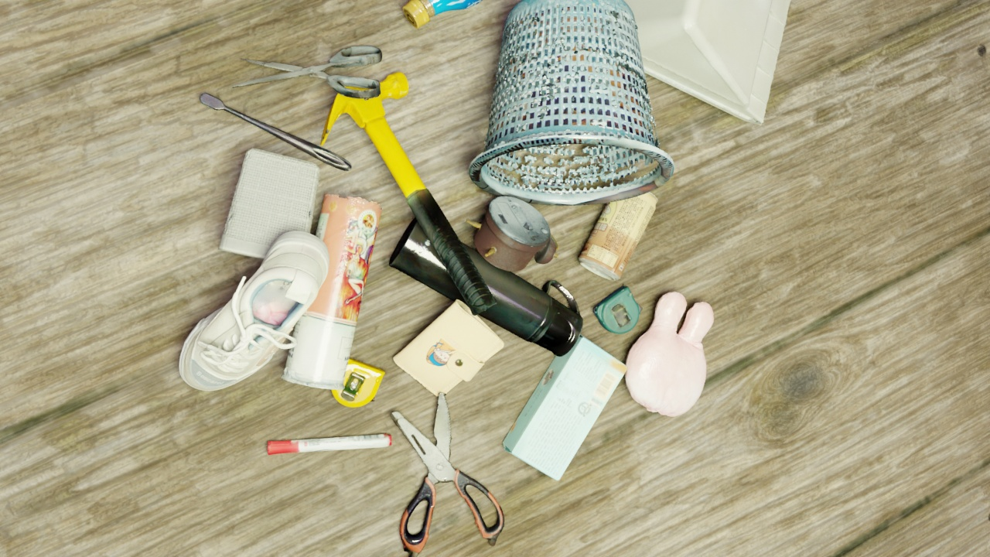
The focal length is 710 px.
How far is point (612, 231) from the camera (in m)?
0.871
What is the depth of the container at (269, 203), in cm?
78.8
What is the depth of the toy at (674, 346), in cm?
93.1
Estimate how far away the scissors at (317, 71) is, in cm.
79.4
